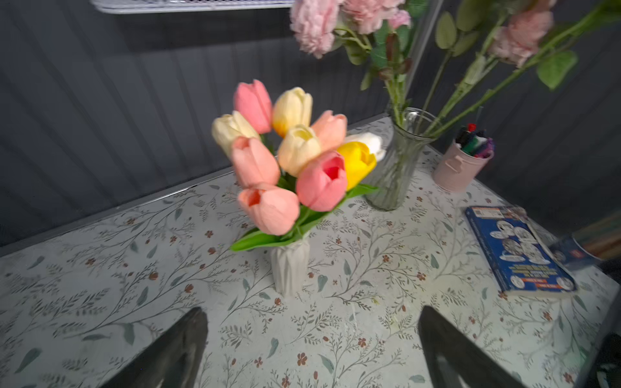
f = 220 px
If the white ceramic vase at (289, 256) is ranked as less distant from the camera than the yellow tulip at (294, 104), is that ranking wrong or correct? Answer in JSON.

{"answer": "wrong"}

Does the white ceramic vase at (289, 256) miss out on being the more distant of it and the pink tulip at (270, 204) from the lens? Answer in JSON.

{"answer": "no"}

